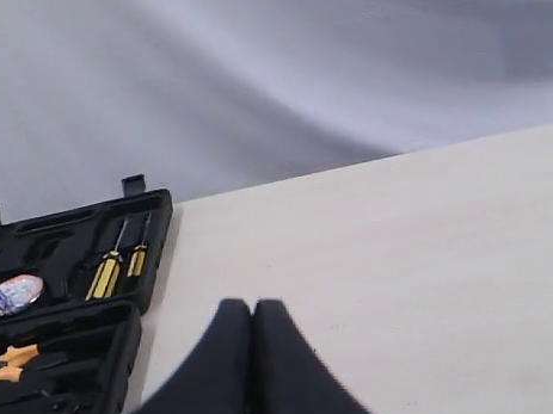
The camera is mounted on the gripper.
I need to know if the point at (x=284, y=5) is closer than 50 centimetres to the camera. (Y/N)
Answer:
N
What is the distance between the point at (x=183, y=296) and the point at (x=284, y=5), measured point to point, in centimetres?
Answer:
~49.8 centimetres
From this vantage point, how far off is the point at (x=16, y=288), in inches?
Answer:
~20.2 inches
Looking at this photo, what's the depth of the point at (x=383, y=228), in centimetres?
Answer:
~51.7 centimetres
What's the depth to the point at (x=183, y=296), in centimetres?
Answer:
~49.9 centimetres
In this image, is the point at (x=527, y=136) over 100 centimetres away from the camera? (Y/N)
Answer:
N
